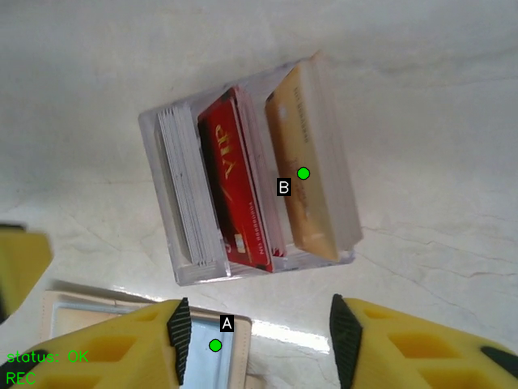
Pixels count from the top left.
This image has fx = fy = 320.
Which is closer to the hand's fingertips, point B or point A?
point B

